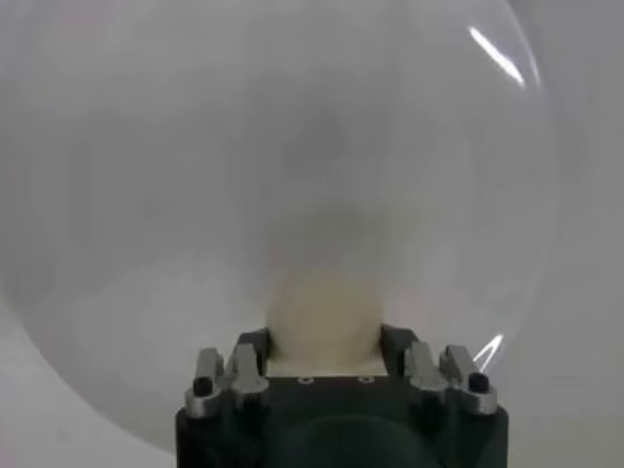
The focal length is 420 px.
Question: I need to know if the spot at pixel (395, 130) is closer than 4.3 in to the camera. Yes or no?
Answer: no

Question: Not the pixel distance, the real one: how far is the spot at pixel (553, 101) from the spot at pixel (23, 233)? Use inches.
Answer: About 13.3 in.

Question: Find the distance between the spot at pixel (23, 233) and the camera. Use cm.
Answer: Roughly 21.2 cm.

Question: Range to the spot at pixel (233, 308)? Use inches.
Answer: About 9.8 in from the camera.

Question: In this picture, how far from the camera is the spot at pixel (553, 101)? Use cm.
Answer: Estimated at 29.3 cm.

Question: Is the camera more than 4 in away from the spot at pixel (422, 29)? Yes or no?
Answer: yes

